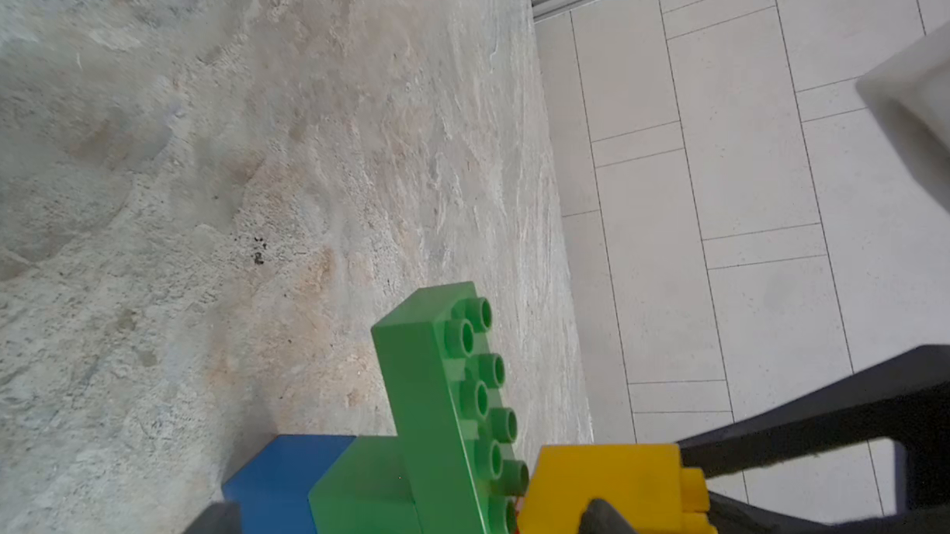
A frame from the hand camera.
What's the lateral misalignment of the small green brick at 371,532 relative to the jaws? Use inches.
0.4in to the left

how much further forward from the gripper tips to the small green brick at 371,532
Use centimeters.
~3.1cm

